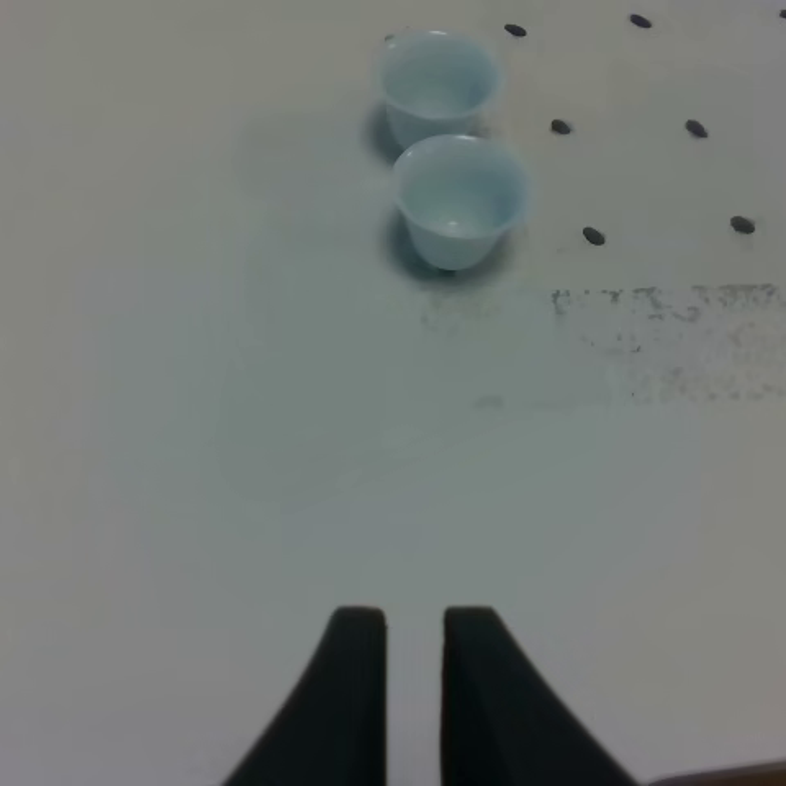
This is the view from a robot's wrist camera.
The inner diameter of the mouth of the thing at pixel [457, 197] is 2.1 inches.
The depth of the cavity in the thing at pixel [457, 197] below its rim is 1.2 inches.
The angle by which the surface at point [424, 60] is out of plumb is 28°.
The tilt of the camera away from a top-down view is 34°.
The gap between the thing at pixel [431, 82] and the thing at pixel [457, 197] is 0.6 inches.
